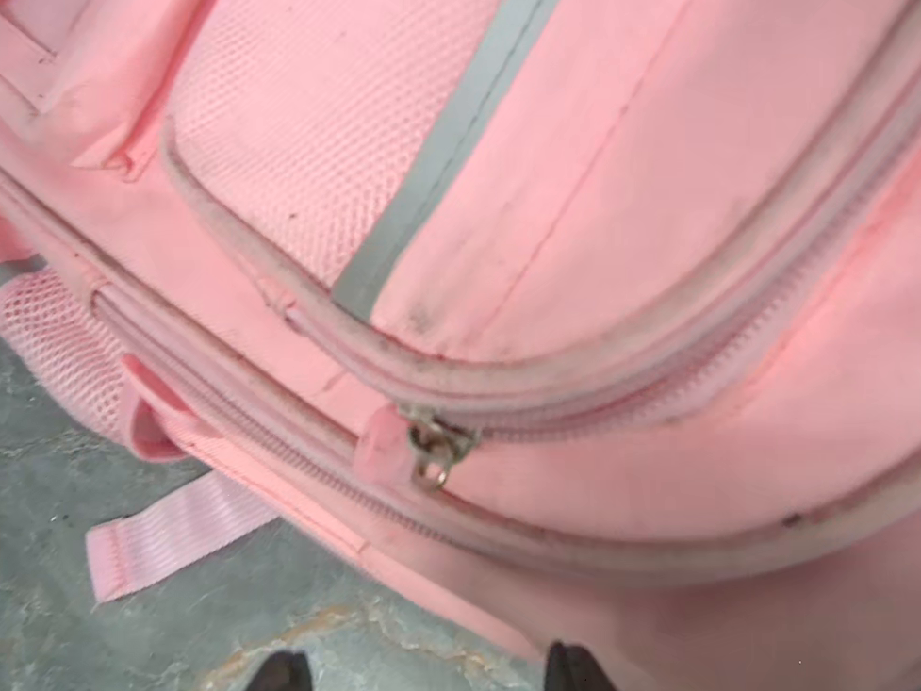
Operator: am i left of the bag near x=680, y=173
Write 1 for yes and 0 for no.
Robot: 1
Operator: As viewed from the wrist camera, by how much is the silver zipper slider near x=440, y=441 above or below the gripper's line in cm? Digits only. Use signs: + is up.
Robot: 1.7
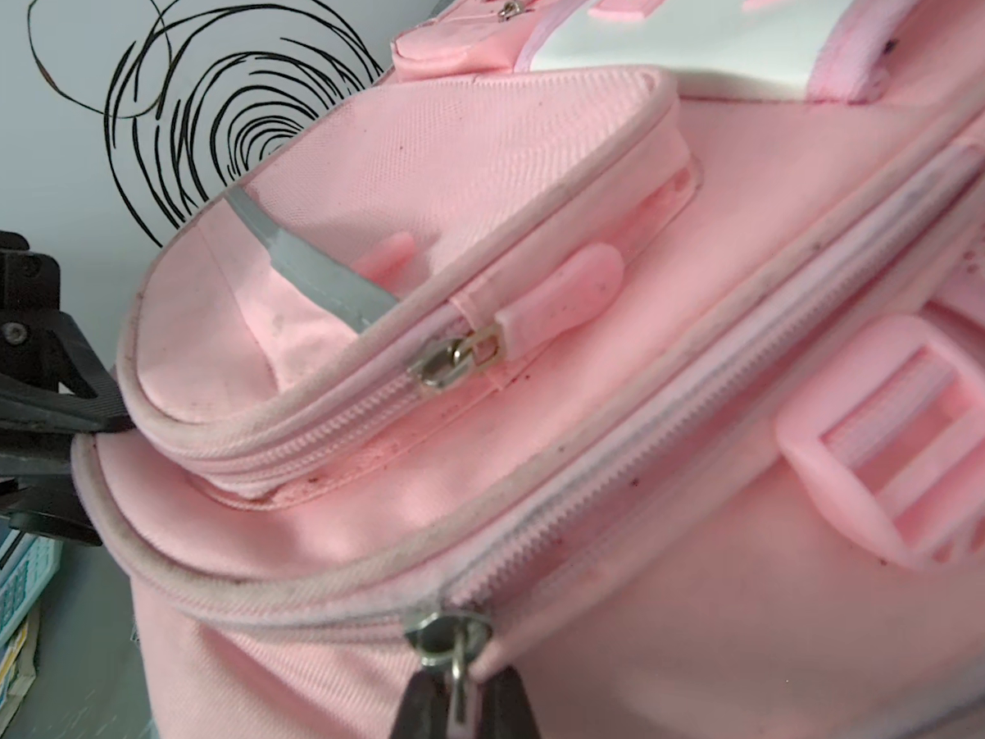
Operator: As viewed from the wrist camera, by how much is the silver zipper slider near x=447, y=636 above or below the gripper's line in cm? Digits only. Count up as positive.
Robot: 1.6
